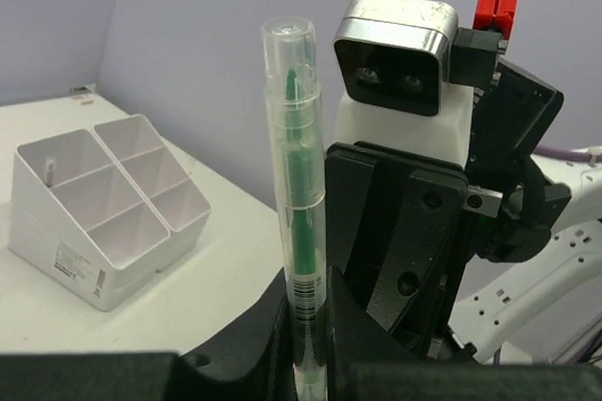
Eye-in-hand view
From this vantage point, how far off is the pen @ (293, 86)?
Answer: 8.1 centimeters.
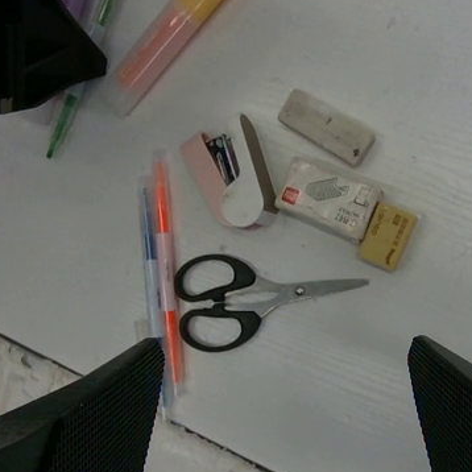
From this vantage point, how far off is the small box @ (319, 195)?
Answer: 28.4 centimeters.
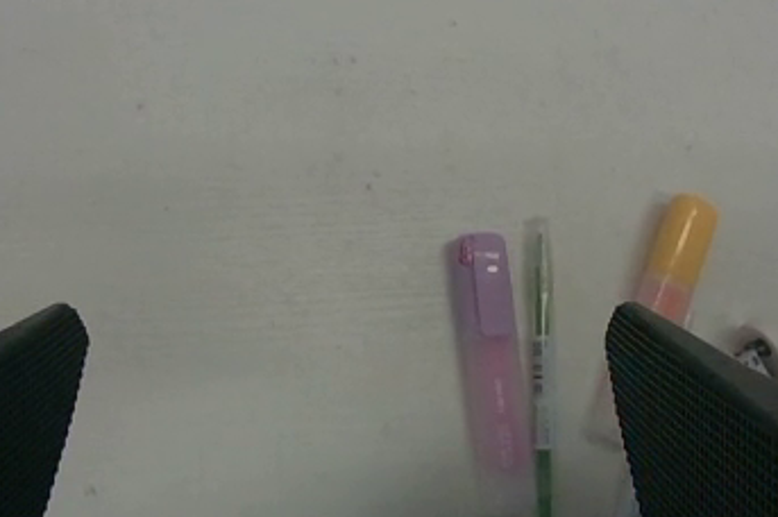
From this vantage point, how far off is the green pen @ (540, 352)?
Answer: 38.2 centimeters.
